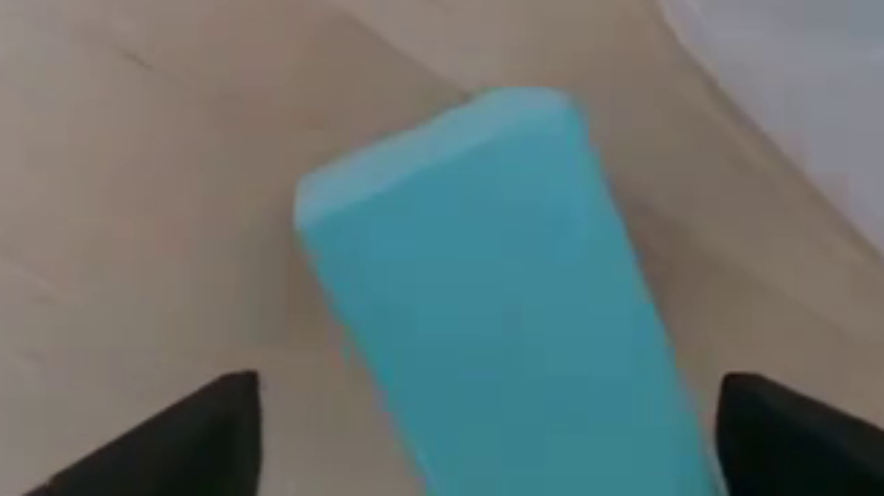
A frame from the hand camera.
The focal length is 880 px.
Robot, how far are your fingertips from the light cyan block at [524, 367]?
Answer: Straight-line range from the fingertips to the light cyan block at [524, 367]: 1.7 centimeters.
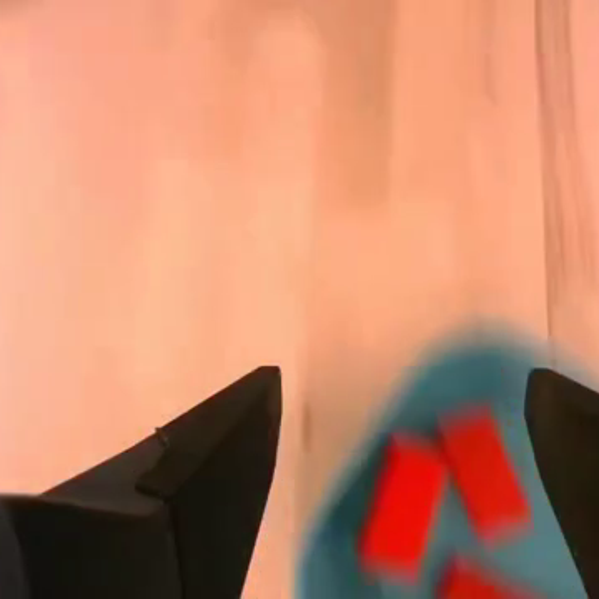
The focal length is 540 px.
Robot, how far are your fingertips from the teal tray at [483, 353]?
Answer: Straight-line range from the fingertips to the teal tray at [483, 353]: 21.1 centimeters.
